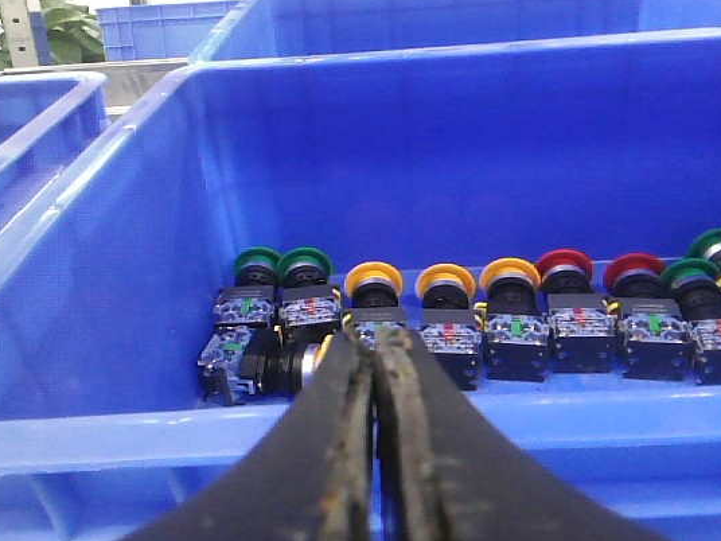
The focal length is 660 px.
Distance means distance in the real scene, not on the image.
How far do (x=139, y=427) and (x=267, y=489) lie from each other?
0.306 feet

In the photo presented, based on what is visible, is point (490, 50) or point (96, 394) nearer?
point (96, 394)

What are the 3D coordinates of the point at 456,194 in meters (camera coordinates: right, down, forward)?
(0.066, -0.052, 0.450)

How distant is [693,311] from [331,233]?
0.234 metres

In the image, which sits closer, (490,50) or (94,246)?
(94,246)

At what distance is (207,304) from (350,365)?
327 millimetres

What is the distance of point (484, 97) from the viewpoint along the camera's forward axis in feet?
1.357

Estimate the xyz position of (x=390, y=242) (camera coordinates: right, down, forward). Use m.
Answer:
(0.022, -0.020, 0.470)

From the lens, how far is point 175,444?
15.0cm

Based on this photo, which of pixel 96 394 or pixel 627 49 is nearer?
pixel 96 394

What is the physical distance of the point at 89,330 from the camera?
0.262 meters

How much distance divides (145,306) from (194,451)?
0.186m

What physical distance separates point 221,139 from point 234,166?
0.021m

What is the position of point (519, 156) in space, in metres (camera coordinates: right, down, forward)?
(0.107, -0.076, 0.435)

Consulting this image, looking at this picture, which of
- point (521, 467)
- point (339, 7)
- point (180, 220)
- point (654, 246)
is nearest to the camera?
point (521, 467)

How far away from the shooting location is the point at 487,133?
1.400 ft

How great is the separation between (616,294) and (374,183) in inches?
6.77

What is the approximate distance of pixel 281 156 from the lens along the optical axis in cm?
43.6

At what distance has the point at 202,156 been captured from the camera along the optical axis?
1.372 ft

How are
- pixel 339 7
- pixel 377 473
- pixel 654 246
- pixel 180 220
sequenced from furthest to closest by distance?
pixel 339 7 → pixel 654 246 → pixel 180 220 → pixel 377 473

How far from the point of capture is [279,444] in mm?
83

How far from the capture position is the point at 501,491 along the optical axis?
2.74 inches

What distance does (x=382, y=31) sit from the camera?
72.0 centimetres
